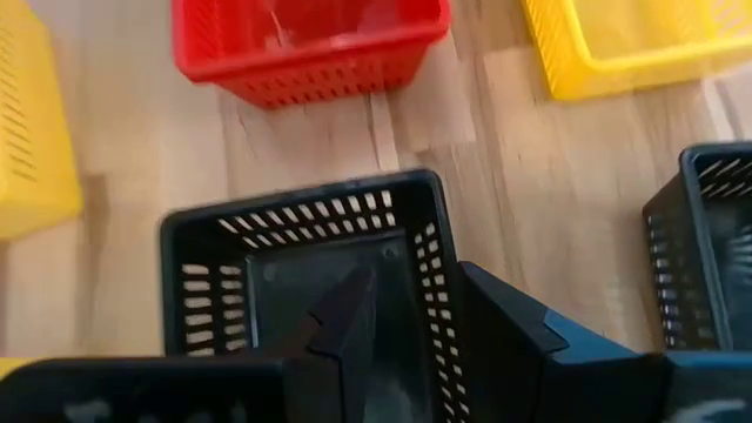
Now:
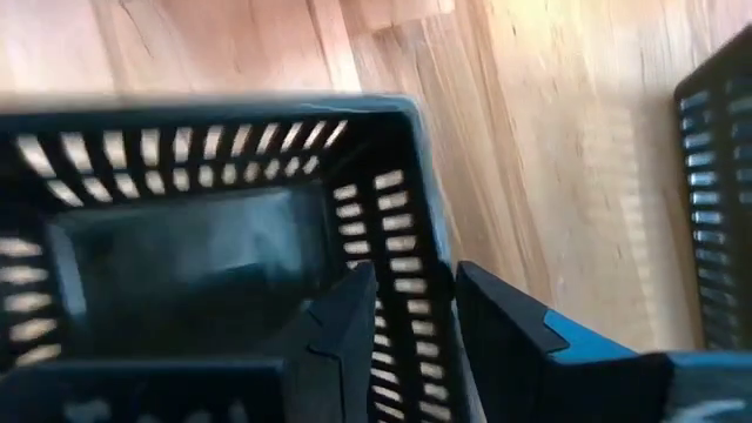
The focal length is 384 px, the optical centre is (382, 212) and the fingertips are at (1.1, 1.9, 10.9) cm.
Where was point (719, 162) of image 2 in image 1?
[673, 266]
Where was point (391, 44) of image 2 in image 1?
[428, 161]
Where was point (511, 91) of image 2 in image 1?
[516, 201]
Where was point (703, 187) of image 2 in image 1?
[667, 285]
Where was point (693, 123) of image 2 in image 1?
[658, 235]
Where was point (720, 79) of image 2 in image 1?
[674, 203]
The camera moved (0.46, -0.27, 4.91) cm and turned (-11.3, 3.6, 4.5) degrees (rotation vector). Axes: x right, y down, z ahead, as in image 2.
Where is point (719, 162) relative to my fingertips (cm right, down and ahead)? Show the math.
Same point in image 1: (673, 266)
Lens distortion: small
Corrected for the turn = (673, 266) rotated by (11.3, -3.6, -4.5) degrees = (636, 168)
Disparity in x = 636 - 719 = -83 px
Pixels from centre = 636 - 382 = 254 px
Depth = (focal length * move right - pixels from centre * move ahead) / disparity = (384 * 0.46 - 254 * 4.91) / (-83) = (176.64 - 1247.14) / (-83) = -1070.5 / (-83) = 12.9 cm
Right of the camera ~ 11.5 cm
Down from the camera ~ -1.7 cm
From the fingertips = (right, down, depth) - fingertips = (11.5, -1.7, 12.9) - (1.1, 1.9, 10.9) = (10.4, -3.6, 2.0) cm
Between the fingers? no
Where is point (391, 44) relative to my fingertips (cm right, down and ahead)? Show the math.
Same point in image 1: (428, 161)
Lens distortion: small
Corrected for the turn = (428, 161) rotated by (11.3, -3.6, -4.5) degrees = (398, 79)
Disparity in y = 79 - 44 = 35 px
Pixels from centre = 79 - 212 = -133 px
Depth = (focal length * move down - pixels from centre * move ahead) / disparity = (384 * (-0.27) - (-133) * 4.91) / 35 = (-103.68 - (-653.03)) / 35 = 549.35 / 35 = 15.7 cm
Right of the camera = (x - centre x) * depth / focal length = (391 - 382) * 15.7 / 384 = 0.4 cm
Down from the camera = (y - centre y) * depth / focal length = (44 - 212) * 15.7 / 384 = -6.9 cm
From the fingertips = (right, down, depth) - fingertips = (0.4, -6.9, 15.7) - (1.1, 1.9, 10.9) = (-0.7, -8.8, 4.8) cm
Between the fingers? no
